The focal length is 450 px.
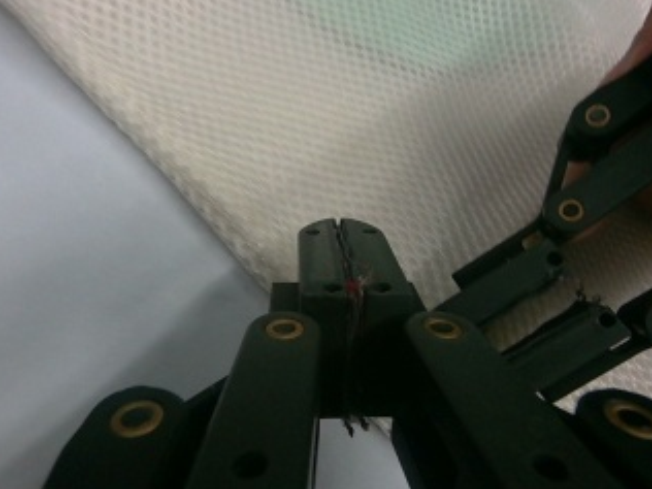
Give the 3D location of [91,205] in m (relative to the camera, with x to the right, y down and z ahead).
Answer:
(-0.065, -0.011, 0.120)

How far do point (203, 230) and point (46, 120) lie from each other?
0.190 ft

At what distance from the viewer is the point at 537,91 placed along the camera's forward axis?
0.630 feet

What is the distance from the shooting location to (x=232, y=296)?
12.1 cm

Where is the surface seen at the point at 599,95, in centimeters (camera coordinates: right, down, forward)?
(6.4, -3.5, 11.0)

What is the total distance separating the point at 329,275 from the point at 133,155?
8.5cm

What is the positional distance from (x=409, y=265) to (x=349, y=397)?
0.070 metres

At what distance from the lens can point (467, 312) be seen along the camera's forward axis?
0.379ft

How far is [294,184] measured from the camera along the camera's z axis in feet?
0.453

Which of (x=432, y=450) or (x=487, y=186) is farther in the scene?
(x=487, y=186)

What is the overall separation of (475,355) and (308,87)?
0.121 metres

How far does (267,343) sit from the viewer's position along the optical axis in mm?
63

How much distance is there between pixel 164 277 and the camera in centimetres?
11.7

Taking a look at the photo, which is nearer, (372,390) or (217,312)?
(372,390)

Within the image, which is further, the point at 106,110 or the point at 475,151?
the point at 475,151

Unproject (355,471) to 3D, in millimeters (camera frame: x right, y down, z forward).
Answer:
(7, 56, 111)

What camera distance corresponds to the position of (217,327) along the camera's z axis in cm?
11.6

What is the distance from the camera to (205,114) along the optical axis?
0.139 meters

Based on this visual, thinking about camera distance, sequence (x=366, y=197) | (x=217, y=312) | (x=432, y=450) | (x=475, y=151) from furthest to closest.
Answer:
(x=475, y=151)
(x=366, y=197)
(x=217, y=312)
(x=432, y=450)

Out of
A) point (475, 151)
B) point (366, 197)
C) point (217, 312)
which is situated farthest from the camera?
point (475, 151)

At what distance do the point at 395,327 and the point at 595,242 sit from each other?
4.92 inches

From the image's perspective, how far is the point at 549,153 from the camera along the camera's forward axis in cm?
18.1
